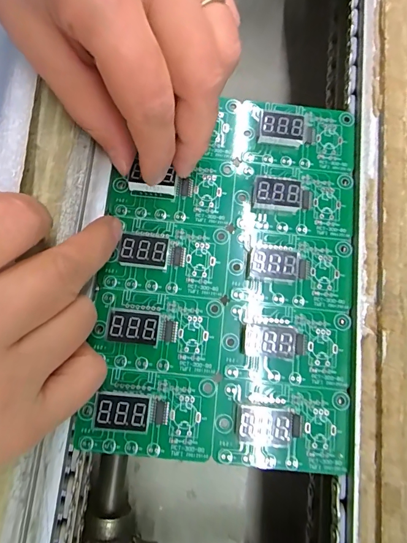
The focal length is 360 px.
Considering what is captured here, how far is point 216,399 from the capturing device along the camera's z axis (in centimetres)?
16.5

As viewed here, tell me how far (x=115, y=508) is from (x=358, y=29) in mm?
319

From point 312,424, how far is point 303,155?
0.440 ft

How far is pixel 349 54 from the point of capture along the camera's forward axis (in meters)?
0.207

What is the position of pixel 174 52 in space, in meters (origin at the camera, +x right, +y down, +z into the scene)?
(-0.010, -0.076, 0.124)

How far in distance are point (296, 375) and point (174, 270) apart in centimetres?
7.7

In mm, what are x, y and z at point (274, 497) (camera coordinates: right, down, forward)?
(51, 162, 255)

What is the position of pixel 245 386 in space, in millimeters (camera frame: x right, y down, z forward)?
(20, 54, 167)

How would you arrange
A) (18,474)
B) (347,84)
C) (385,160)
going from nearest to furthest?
(18,474) → (385,160) → (347,84)

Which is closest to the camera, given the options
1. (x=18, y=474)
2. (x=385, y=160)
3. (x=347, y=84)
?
(x=18, y=474)

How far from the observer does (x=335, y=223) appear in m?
0.184

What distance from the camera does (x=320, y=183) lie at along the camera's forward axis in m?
0.187

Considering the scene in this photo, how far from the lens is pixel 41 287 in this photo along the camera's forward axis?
0.395 feet

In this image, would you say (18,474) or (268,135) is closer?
(18,474)

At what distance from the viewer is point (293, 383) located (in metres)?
0.168

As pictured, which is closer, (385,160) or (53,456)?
(53,456)

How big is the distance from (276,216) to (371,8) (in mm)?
137

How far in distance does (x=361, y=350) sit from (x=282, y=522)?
0.162 meters

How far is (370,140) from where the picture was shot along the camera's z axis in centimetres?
18.7

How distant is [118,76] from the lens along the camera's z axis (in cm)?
11.9

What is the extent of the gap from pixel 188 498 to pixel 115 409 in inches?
5.72

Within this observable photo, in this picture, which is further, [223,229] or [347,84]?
[347,84]

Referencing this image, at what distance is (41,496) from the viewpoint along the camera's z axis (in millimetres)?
149
